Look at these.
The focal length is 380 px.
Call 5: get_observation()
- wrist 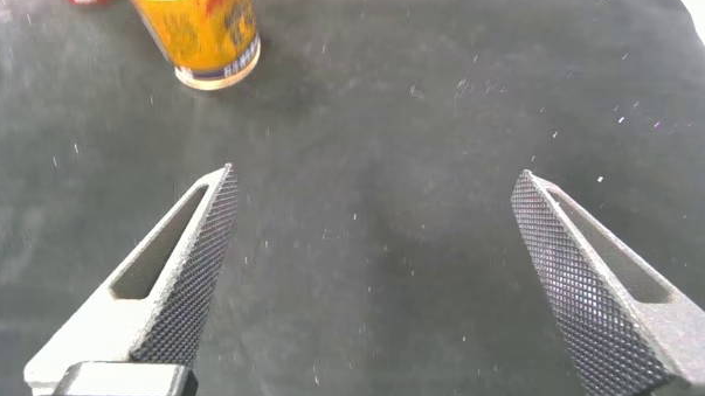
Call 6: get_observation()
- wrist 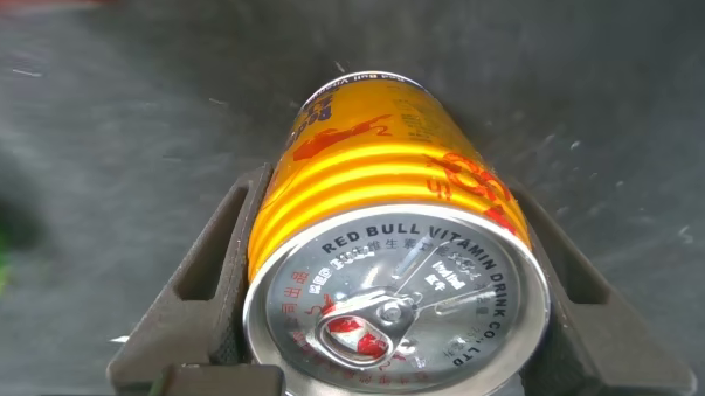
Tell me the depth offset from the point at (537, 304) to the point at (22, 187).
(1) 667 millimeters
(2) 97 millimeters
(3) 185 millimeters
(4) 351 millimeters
(2)
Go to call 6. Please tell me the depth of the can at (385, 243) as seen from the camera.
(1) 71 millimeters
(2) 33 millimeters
(1)
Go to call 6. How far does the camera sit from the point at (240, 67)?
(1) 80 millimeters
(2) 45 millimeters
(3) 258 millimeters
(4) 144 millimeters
(4)
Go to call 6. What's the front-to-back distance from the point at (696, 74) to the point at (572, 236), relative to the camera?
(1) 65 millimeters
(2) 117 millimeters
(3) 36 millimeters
(3)
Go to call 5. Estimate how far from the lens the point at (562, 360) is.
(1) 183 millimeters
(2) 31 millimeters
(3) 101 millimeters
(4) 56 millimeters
(1)
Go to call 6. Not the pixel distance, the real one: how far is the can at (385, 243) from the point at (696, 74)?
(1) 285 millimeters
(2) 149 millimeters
(2)
